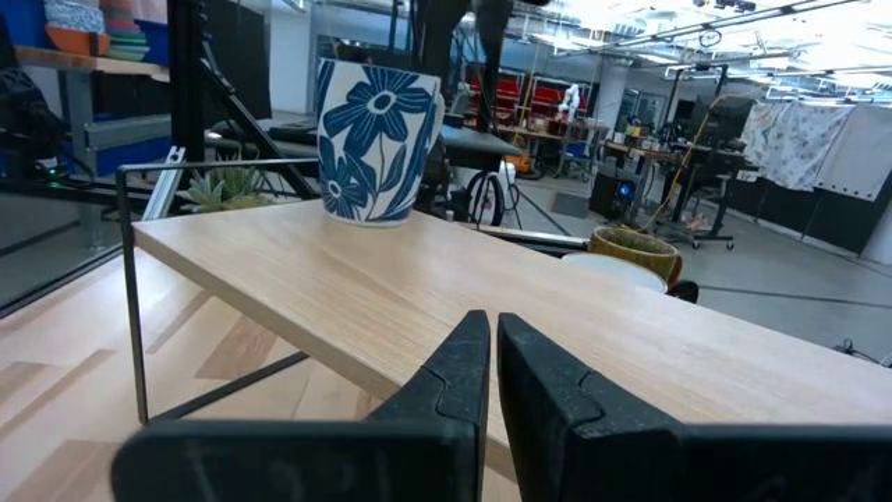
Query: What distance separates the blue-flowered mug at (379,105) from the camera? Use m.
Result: 0.289 m
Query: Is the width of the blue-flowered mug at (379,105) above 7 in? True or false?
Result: False
